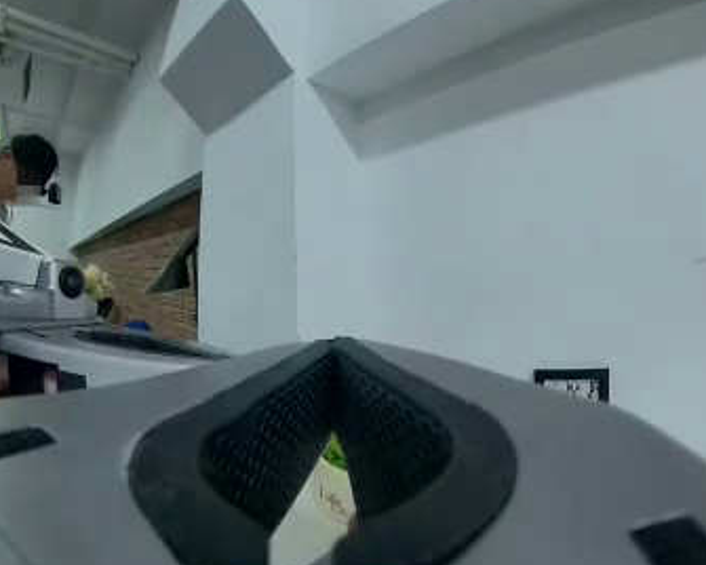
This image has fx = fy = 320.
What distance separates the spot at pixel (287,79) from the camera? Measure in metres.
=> approx. 0.550 m
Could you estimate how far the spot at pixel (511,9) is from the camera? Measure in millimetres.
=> approx. 371 mm
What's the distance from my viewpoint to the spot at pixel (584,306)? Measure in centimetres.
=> approx. 44.6 cm
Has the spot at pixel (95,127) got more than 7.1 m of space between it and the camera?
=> nope
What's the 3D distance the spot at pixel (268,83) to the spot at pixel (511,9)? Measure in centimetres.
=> approx. 50.8 cm
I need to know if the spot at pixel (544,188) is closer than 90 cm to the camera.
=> yep
